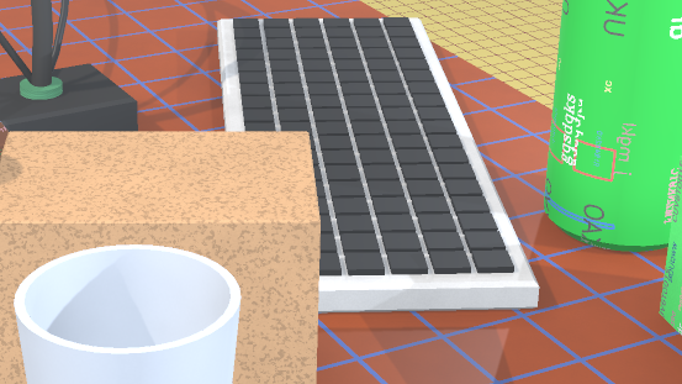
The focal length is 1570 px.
Camera distance of the spot at (343, 80)?

about 89.3 cm

Distance of the keyboard seen at (379, 162) from the lens?

about 79.0 cm

From this vantage point, how far off is the jar seen at (635, 69)?

about 70.3 cm

Estimate how far from the lens the spot at (190, 305) is.

about 48.4 cm

For the spot at (270, 52) and the spot at (72, 180), whose distance to the camera is larger?

the spot at (270, 52)

How much distance separates the camera from the spot at (653, 317)?

about 68.9 cm

Which one is closer up, the spot at (190, 366) or the spot at (20, 119)?

the spot at (190, 366)

